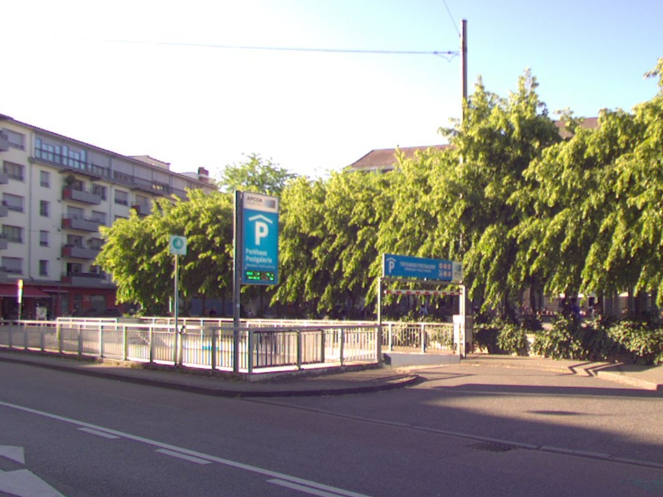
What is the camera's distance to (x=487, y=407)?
10318 millimetres

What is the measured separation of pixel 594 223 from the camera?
16234mm

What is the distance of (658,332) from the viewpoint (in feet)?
52.3

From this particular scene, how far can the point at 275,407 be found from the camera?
11.1 metres

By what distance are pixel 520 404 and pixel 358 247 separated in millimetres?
16643

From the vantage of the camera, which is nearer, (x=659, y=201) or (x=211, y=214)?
(x=659, y=201)

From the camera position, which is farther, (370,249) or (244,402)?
(370,249)

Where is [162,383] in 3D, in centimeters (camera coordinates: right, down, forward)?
(-352, 280, 1398)

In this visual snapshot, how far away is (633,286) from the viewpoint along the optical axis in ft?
50.5

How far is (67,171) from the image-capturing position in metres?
67.7

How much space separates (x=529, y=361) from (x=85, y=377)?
38.5ft

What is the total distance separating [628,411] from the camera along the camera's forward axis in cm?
938

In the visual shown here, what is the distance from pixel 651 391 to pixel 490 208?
899cm

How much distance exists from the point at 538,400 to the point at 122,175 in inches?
2799

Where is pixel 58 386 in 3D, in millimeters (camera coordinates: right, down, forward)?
(-5713, 2860, 14202)

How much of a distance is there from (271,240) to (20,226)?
55329 mm

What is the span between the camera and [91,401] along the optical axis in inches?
459

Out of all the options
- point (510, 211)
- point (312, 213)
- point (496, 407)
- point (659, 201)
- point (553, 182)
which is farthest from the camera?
point (312, 213)

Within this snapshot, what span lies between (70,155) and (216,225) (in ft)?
136

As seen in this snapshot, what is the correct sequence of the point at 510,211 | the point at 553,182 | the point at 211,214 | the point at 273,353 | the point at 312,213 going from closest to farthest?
the point at 273,353, the point at 553,182, the point at 510,211, the point at 312,213, the point at 211,214

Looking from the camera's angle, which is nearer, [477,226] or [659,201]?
[659,201]

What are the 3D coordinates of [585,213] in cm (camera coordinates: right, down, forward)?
(646, -88, 1594)

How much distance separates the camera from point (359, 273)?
2708 centimetres
